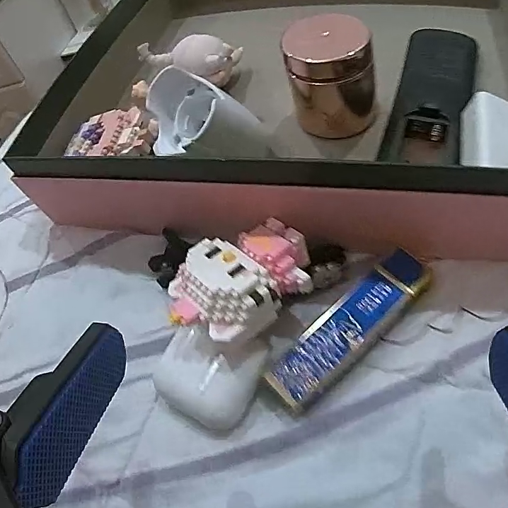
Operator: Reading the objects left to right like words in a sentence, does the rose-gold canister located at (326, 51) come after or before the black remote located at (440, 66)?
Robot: before
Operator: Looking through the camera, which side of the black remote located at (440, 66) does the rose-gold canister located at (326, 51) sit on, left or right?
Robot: left
